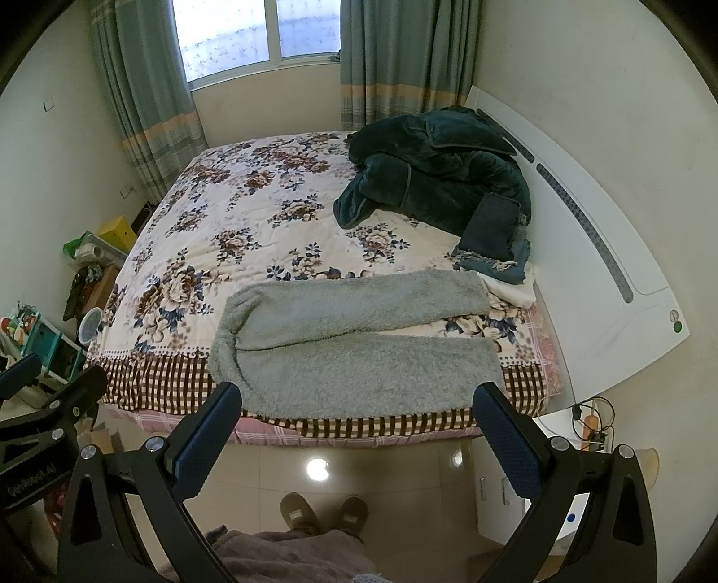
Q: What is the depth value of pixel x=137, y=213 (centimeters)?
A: Roughly 209.1 cm from the viewpoint.
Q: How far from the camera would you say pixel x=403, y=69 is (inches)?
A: Maybe 52.7 in.
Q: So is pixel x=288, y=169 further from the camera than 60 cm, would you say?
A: Yep
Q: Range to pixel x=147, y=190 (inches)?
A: 76.8 in, roughly.
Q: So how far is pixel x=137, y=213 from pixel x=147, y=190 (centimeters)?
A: Best guess: 31.0 cm.
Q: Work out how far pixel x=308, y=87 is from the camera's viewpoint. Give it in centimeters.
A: The camera is 147.6 cm from pixel x=308, y=87.
